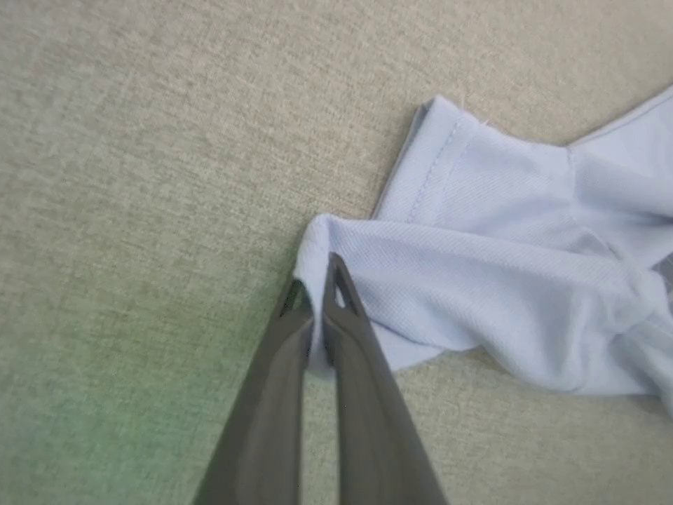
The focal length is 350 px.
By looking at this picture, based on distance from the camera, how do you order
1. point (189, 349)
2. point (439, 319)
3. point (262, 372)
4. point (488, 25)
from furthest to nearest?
1. point (488, 25)
2. point (439, 319)
3. point (189, 349)
4. point (262, 372)

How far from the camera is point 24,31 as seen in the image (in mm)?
73

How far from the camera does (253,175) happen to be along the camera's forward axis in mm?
97

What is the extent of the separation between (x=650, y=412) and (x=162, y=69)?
26.5cm

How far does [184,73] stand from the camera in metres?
0.09

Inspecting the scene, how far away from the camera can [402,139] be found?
4.74 inches

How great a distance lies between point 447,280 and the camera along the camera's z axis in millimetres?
115

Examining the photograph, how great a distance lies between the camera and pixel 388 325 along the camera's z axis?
11.0cm

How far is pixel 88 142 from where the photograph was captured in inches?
3.10

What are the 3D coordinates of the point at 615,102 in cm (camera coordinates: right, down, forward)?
(14.8, -8.0, 18.6)

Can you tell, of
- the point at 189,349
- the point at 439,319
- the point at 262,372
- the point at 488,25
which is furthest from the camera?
the point at 488,25

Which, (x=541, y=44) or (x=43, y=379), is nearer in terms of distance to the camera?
(x=43, y=379)

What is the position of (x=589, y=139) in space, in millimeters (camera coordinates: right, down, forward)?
(113, -50, 158)

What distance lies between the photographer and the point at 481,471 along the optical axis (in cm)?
13.5

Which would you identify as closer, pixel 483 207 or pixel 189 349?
pixel 189 349

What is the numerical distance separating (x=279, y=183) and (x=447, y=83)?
79mm

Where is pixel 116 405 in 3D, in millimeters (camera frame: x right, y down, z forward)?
(-56, 39, 83)

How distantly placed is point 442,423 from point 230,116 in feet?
0.41

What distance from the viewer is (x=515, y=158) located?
0.430ft

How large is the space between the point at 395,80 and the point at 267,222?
6.9cm

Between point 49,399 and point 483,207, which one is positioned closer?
point 49,399

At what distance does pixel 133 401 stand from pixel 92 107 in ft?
0.25

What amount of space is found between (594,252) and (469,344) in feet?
0.23
